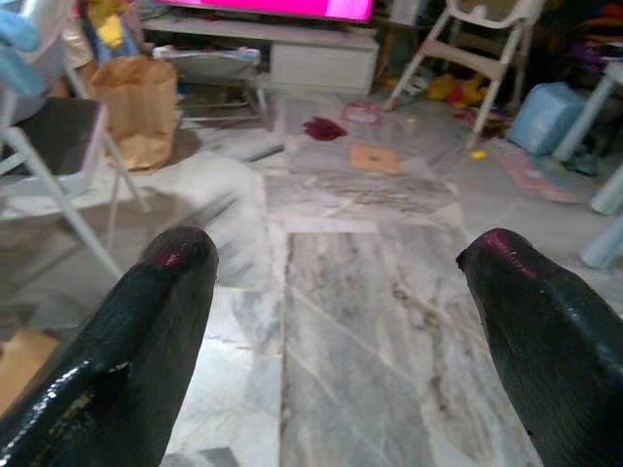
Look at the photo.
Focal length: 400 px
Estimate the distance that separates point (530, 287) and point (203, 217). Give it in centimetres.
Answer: about 131.5 cm
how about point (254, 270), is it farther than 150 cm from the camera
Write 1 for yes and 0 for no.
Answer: 0
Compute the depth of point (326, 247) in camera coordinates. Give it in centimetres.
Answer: about 127.7 cm
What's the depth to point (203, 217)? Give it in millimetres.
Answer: about 1326 mm
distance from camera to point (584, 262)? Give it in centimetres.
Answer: about 137.8 cm
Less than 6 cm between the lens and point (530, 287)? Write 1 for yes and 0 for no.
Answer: 0
